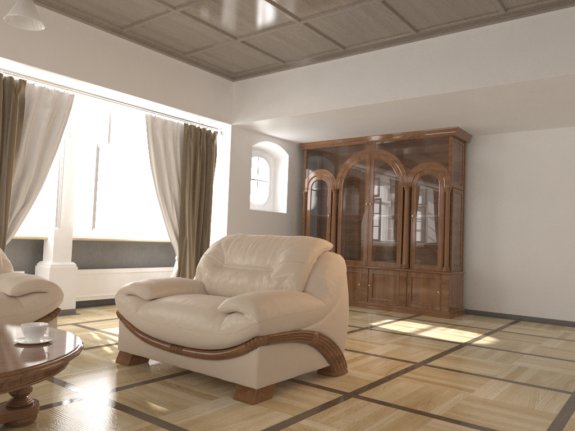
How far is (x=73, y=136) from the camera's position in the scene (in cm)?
524

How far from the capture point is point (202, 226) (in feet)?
20.1

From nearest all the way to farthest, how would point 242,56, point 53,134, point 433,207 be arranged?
point 53,134 → point 242,56 → point 433,207

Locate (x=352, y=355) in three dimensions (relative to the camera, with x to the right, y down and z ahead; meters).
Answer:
(0.50, 1.07, 3.82)

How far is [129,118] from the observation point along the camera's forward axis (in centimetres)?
623

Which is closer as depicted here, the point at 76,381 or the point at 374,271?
the point at 76,381

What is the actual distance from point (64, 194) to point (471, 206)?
4852mm

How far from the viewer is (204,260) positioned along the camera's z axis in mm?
3662

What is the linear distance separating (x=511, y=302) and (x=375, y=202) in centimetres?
207

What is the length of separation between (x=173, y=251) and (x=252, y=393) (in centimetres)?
437

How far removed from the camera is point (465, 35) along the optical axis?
4.59 meters

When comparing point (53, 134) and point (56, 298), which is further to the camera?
point (53, 134)

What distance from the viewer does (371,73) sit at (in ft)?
16.9

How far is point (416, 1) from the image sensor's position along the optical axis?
4.18 m

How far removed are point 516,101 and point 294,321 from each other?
344 cm

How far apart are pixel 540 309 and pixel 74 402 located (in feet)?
17.3

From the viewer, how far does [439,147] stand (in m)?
6.16

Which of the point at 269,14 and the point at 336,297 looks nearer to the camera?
the point at 336,297

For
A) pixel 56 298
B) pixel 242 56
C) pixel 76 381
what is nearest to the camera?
pixel 76 381

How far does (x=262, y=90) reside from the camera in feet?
19.9

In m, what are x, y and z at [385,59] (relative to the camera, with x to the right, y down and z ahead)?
(1.00, -1.59, 5.07)

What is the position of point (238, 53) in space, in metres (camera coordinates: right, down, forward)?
(-0.54, -1.79, 5.51)

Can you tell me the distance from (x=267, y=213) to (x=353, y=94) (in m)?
2.29
